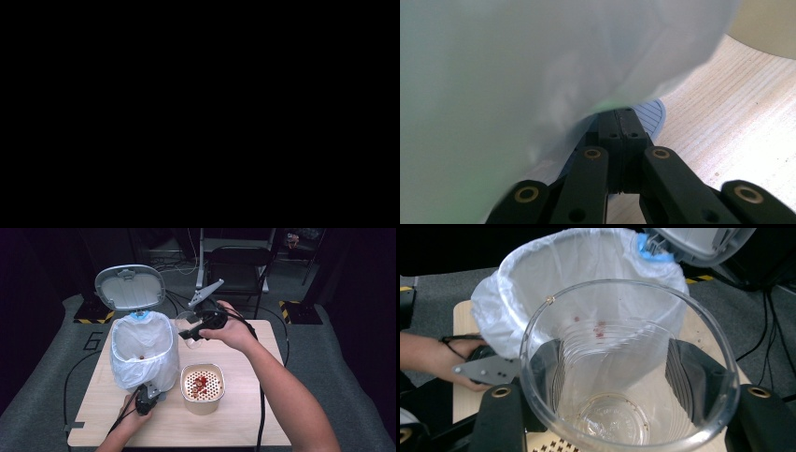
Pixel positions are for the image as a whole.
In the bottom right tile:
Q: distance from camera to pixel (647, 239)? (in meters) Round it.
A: 0.27 m
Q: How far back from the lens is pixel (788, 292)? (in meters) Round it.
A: 1.55 m
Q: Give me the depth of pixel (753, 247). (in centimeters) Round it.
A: 136 cm
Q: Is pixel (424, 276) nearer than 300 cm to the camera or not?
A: Yes
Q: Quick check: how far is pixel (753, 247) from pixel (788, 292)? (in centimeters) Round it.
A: 53 cm
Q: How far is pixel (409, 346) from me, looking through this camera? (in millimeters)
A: 309 mm
